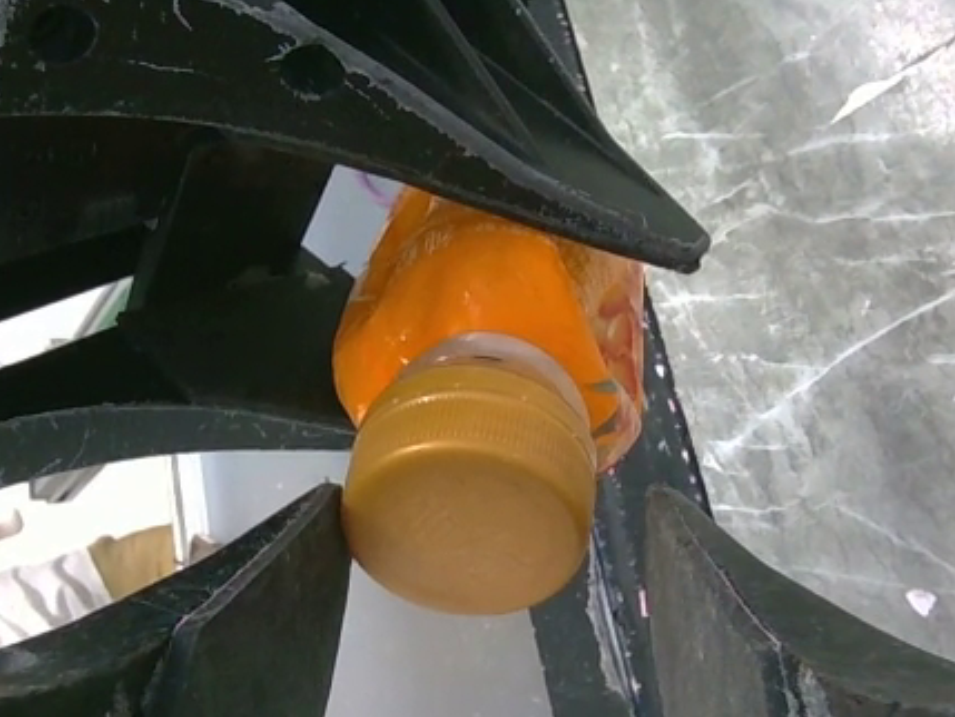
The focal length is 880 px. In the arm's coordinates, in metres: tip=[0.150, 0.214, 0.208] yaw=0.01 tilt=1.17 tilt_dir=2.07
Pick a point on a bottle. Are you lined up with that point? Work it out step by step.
Bottle: at (477, 292)
Spot straight below the gripper: (494, 504)
Offset right in the picture ≈ 0.001 m
Offset up in the picture ≈ 0.036 m
Picture right, in the arm's axes = (cos(yaw), sin(yaw)) = (cos(0.01), sin(0.01)) = (1.000, 0.010)
Picture up, in the arm's axes = (-sin(yaw), cos(yaw)) = (-0.010, 1.000)
Move = offset right · picture right + offset up · picture up = 0.001 · (1.000, 0.010) + 0.036 · (-0.010, 1.000) = (0.001, 0.036) m
Target = tip + move = (0.150, 0.214) + (0.001, 0.036) = (0.151, 0.250) m
Length of the move = √(0.001² + 0.036²) = 0.036 m
Lined up (within 0.02 m)? 0.036 ≥ 0.02, so no
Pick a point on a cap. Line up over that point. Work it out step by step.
Cap: at (468, 493)
Spot straight below the gripper: (494, 504)
Offset right in the picture ≈ 0.012 m (measured in the arm's xy plane; from this camera angle, the point appears left of the landing spot)
Offset up in the picture ≈ 0.003 m
Picture right, in the arm's axes = (cos(yaw), sin(yaw)) = (cos(0.01), sin(0.01)) = (1.000, 0.010)
Picture up, in the arm's axes = (-sin(yaw), cos(yaw)) = (-0.010, 1.000)
Move = offset right · picture right + offset up · picture up = 0.012 · (1.000, 0.010) + 0.003 · (-0.010, 1.000) = (0.012, 0.003) m
Target = tip + move = (0.150, 0.214) + (0.012, 0.003) = (0.162, 0.217) m
Length of the move = √(0.012² + 0.003²) = 0.012 m
Lined up before the move (within 0.02 m)? 0.012 < 0.02, so yes
